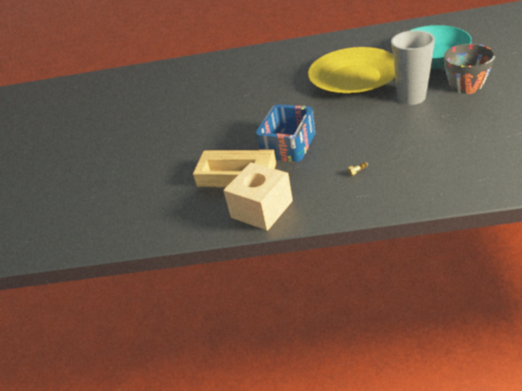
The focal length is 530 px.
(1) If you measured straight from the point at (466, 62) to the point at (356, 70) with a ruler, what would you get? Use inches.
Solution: 7.8
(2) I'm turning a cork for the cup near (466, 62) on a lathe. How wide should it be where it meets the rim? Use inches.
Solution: 3.0
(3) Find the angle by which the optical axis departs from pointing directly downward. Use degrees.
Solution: 50
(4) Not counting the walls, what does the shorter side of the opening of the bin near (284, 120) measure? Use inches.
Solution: 2.2
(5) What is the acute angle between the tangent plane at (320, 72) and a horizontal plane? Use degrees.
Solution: 29
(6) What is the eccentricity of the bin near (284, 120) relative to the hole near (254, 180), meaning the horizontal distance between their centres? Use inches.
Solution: 6.2
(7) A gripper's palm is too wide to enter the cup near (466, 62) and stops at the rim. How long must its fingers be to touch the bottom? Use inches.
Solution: 2.2
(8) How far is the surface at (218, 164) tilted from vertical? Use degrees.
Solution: 1
